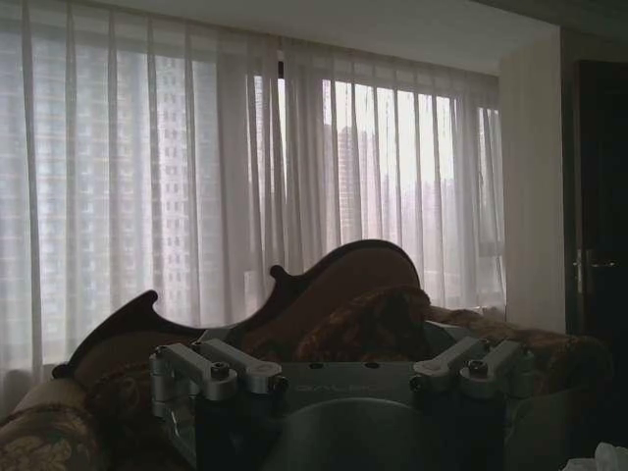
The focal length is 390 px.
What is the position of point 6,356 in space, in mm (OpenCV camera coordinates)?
(-1461, 557, 1800)

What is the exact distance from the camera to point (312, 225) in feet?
7.997

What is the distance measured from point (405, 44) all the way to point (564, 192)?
1225mm

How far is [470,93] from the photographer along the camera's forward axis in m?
2.965

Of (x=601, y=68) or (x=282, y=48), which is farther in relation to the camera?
(x=282, y=48)

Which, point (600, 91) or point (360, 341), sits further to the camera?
point (600, 91)

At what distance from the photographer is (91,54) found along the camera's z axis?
6.389ft

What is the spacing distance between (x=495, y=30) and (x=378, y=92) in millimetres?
795

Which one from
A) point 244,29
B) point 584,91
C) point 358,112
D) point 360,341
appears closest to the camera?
point 360,341

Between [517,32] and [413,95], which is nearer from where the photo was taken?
[517,32]

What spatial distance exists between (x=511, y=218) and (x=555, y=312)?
1.991ft

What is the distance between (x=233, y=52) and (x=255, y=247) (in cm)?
114.4

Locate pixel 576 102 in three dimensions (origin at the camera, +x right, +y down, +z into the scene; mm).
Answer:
(1327, -694, 1950)

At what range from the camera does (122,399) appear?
1.237m

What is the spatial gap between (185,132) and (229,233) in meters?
0.601

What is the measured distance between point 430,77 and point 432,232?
44.76 inches

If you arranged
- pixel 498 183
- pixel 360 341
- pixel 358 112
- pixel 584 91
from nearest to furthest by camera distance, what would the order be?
pixel 360 341 < pixel 584 91 < pixel 358 112 < pixel 498 183

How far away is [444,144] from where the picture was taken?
2.858 metres

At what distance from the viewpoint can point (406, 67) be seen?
2.734 meters

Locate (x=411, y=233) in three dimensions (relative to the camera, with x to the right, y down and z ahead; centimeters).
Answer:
(67.5, -4.1, 272.9)

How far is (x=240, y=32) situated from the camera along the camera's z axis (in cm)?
223.4

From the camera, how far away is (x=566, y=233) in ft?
6.725

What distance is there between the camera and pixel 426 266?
2.769 m
